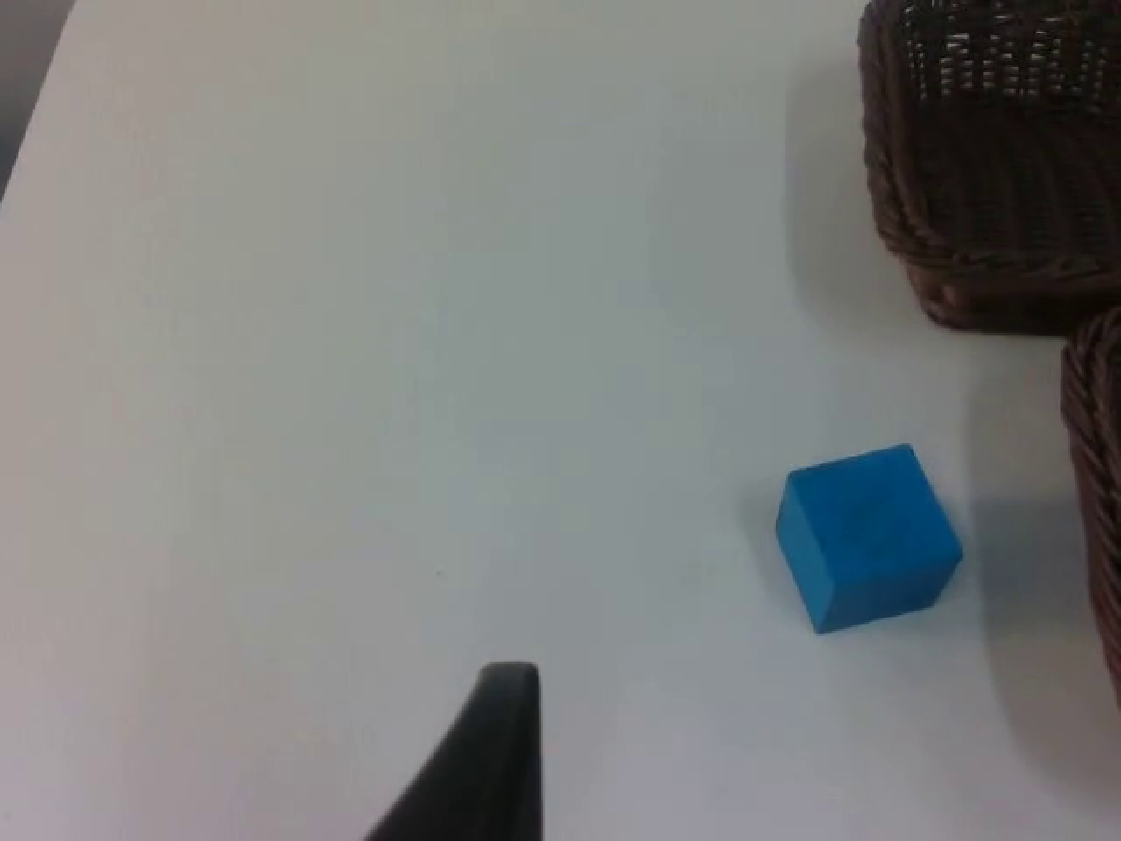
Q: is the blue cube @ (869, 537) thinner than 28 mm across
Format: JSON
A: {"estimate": false}
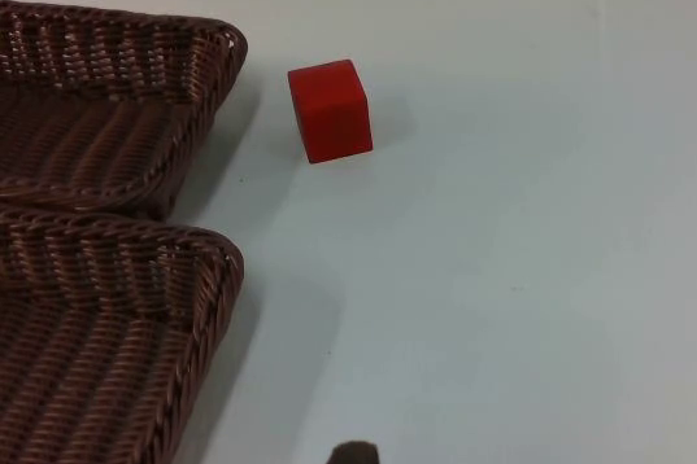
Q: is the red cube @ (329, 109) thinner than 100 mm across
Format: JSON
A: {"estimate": true}
